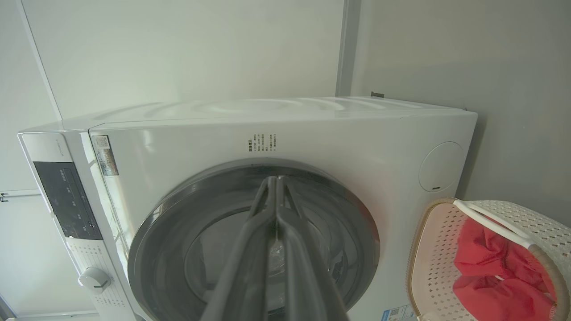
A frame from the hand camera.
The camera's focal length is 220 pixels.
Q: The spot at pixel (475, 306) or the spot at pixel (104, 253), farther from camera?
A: The spot at pixel (104, 253)
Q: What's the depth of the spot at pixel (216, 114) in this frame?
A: 16.2 inches
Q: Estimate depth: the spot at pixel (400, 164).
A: 17.3 inches
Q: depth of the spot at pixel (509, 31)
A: 14.3 inches
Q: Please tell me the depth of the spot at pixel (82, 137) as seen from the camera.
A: 13.5 inches
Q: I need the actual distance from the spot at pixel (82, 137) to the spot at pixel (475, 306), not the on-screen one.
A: 28.9 inches
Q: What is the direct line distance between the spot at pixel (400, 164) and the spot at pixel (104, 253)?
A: 25.3 inches
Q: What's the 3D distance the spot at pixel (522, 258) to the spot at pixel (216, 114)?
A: 22.5 inches
